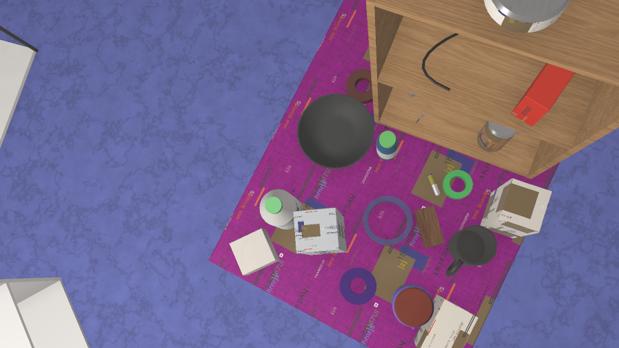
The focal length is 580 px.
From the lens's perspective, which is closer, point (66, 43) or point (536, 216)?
point (536, 216)

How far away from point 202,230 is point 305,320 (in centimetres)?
48.5

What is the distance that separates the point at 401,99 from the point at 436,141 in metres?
0.111

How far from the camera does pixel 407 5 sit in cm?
63.3

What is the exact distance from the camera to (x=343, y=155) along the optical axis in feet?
3.839

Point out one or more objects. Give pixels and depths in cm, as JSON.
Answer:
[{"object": "jar", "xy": [412, 305], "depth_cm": 98.9}, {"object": "box", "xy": [319, 231], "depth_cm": 96.2}, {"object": "bottle", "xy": [279, 208], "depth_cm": 102.8}]

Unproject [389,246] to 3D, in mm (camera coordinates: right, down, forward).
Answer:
(157, 143, 1138)

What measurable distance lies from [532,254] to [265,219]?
1193 millimetres

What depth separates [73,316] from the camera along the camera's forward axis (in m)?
2.071

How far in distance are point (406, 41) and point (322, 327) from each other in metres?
1.292

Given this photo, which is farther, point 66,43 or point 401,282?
point 66,43

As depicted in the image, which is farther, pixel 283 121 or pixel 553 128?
pixel 283 121

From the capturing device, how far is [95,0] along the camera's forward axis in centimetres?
227.2

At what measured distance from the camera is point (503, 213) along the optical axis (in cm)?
93.2

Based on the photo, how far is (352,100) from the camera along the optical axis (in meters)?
1.156

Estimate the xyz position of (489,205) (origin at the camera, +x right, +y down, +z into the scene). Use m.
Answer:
(0.339, 0.059, 1.091)

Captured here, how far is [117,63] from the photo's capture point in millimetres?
2217

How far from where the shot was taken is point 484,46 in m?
0.890
